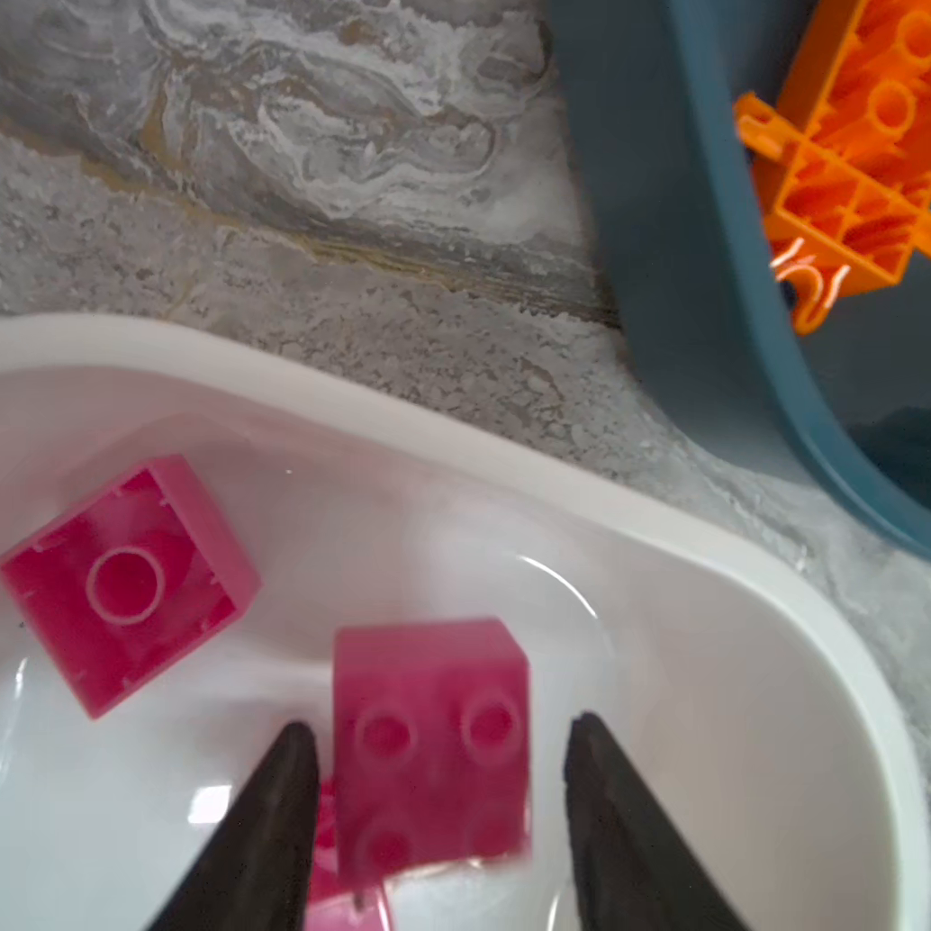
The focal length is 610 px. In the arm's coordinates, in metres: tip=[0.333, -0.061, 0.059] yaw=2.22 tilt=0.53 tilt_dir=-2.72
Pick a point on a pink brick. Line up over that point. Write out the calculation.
Pink brick: at (131, 580)
Spot straight below the gripper: (434, 758)
Offset right in the picture ≈ -0.053 m
Offset up in the picture ≈ 0.023 m
Picture right, in the arm's axes = (cos(yaw), sin(yaw)) = (cos(2.22), sin(2.22)) = (-0.605, 0.797)
Picture up, in the arm's axes = (-sin(yaw), cos(yaw)) = (-0.797, -0.605)
Move = offset right × picture right + offset up × picture up = -0.053 × (-0.605, 0.797) + 0.023 × (-0.797, -0.605) = (0.014, -0.056) m
New position = tip + move = (0.333, -0.061) + (0.014, -0.056) = (0.347, -0.117) m
Length of the move = √(0.014² + (-0.056)²) = 0.058 m
Lined up already (within 0.02 m)? 0.058 ≥ 0.02, so no
